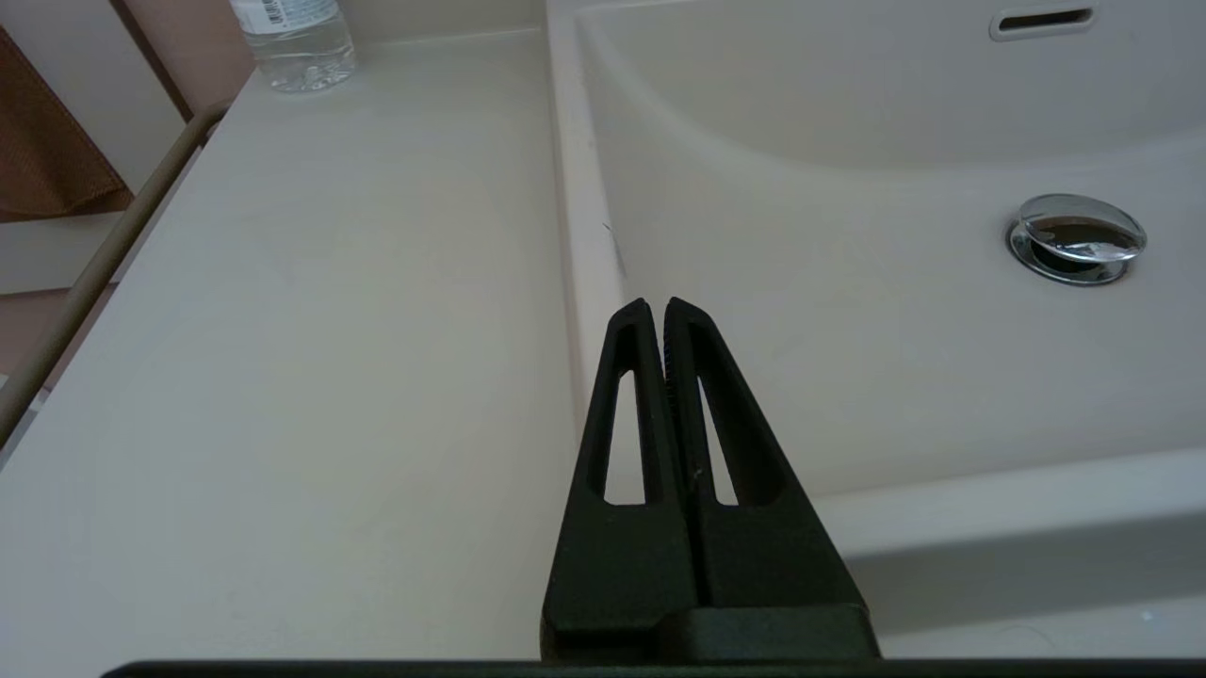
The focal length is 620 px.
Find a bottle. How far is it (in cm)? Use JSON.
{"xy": [295, 29], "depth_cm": 43.8}
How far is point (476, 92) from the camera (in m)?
0.47
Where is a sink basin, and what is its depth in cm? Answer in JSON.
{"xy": [810, 147], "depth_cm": 41.3}
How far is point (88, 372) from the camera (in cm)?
32.4
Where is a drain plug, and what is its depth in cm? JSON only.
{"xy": [1074, 236], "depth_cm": 35.8}
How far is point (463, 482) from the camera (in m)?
0.27
